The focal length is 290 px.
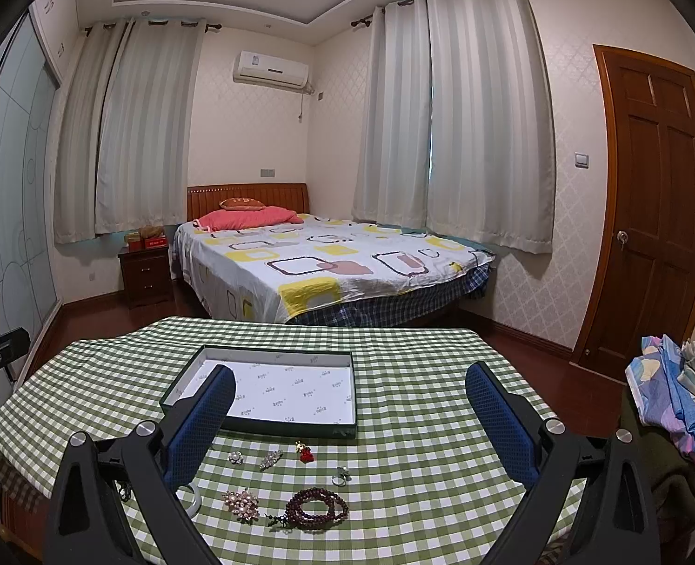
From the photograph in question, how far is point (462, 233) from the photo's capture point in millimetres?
1764

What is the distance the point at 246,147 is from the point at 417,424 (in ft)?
9.85

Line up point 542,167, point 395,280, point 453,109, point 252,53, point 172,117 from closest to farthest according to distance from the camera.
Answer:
point 395,280 < point 542,167 < point 453,109 < point 172,117 < point 252,53

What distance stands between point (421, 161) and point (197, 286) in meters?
1.79

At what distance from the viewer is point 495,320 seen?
1762 mm

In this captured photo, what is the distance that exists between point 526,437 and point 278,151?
129.53 inches

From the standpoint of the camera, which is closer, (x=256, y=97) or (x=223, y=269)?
(x=223, y=269)

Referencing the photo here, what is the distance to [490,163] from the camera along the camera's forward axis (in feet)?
4.95

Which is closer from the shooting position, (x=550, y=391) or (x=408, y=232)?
(x=550, y=391)

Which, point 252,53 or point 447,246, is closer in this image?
point 447,246

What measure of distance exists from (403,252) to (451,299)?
1.210ft

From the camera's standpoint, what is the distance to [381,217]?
7.488 ft

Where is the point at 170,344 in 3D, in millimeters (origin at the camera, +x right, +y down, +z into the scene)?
(-451, 154, 613)

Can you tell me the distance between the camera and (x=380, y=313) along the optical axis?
1.11 metres

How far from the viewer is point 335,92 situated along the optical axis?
2586mm

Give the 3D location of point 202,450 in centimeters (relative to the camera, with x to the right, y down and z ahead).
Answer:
(-5.1, 5.8, 7.8)

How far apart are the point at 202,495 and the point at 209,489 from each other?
1.5 cm

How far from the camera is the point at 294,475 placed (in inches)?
12.49

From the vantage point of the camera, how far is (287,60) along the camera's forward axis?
2428 mm

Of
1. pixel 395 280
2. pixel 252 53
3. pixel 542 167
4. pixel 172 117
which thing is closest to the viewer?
pixel 395 280

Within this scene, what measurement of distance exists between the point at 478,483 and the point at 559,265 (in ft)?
5.19

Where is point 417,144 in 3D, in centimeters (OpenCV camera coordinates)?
(51.3, -100.9, 188.1)

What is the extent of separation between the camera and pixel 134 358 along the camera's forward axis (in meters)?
0.53
